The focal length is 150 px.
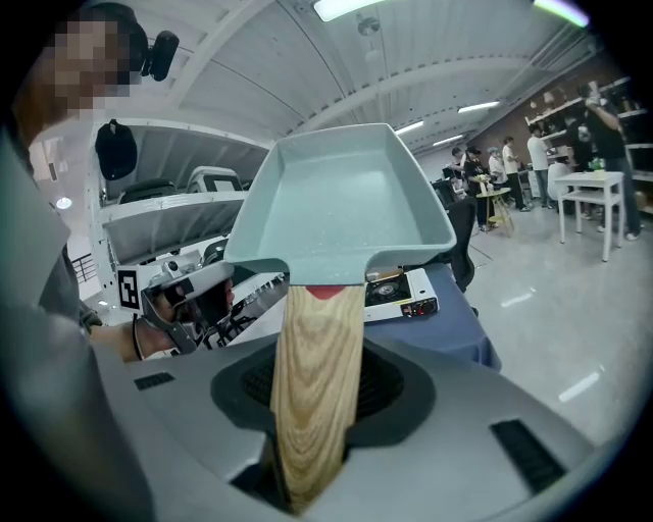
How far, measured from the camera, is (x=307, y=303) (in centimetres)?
8.1

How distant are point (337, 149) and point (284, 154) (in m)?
0.07

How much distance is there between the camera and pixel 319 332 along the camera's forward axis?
7.0cm

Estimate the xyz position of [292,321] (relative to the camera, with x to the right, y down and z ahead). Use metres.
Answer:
(-0.018, 0.034, 0.076)

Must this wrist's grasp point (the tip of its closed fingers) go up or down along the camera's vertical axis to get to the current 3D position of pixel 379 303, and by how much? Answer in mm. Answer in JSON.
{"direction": "down", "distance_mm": 139}

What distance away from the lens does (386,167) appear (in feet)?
0.50

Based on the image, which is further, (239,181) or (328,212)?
(239,181)

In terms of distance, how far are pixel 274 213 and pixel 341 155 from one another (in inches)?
4.44

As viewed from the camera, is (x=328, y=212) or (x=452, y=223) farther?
(x=452, y=223)

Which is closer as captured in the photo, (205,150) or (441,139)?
(205,150)

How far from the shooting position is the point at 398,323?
21.52 inches

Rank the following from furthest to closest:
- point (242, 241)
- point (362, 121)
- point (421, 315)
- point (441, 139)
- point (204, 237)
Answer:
point (441, 139)
point (362, 121)
point (204, 237)
point (421, 315)
point (242, 241)

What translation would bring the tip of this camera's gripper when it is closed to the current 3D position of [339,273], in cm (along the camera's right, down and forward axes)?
(1.4, -4.3, -1.7)

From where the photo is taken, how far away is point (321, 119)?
192.5 centimetres

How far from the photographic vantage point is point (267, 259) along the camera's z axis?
10.4 cm

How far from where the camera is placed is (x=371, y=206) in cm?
13.8

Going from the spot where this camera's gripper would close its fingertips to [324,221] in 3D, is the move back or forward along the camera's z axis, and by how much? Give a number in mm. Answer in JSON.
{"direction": "forward", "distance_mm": 32}

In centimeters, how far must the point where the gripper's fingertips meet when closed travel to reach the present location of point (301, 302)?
3.8

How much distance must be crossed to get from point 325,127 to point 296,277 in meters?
3.33

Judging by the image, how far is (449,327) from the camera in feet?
1.34

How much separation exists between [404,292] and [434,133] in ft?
17.47

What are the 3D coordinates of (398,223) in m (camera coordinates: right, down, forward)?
(0.064, -0.030, 0.129)

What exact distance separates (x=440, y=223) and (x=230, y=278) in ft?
0.86

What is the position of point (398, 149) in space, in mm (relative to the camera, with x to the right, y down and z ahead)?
(78, -119, 140)

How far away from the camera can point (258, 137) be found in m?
1.73

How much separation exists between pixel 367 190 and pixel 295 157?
107 millimetres

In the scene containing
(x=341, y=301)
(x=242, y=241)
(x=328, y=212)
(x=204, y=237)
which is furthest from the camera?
(x=204, y=237)
